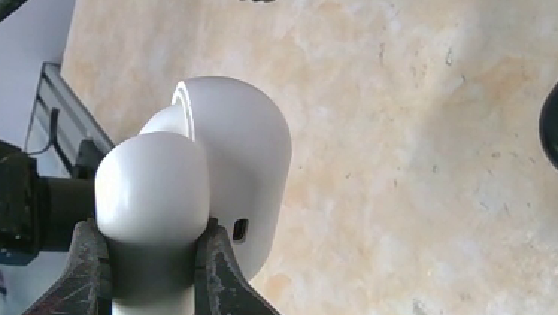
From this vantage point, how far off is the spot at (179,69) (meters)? 0.479 m
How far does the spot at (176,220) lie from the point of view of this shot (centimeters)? 12.8 cm
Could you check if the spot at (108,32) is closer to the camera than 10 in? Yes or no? no
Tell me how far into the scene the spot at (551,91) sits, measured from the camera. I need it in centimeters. 22.4 cm
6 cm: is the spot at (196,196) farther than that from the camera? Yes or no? yes
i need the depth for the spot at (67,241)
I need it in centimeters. 50.7 cm
